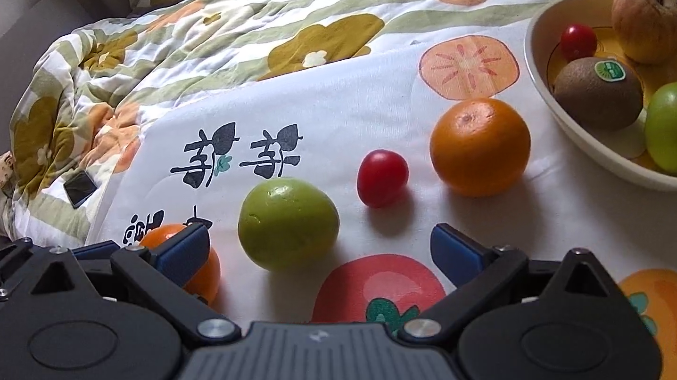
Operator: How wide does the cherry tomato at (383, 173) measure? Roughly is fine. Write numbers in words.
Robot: Three centimetres
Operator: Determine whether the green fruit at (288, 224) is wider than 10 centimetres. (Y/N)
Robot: N
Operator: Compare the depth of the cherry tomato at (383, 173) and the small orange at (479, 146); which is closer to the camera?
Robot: The small orange
